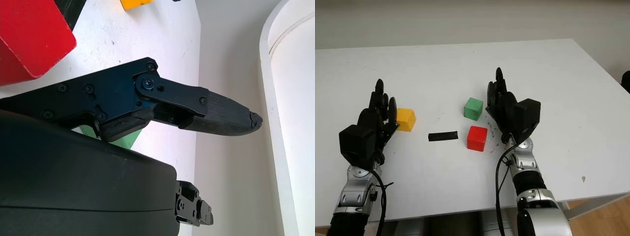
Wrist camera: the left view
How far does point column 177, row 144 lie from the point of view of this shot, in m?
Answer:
0.480
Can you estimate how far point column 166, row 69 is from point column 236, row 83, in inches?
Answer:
31.1
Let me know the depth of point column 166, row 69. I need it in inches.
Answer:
17.3
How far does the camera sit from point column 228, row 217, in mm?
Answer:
760
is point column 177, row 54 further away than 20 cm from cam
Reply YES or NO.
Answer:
YES.
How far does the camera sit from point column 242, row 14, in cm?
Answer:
138.5
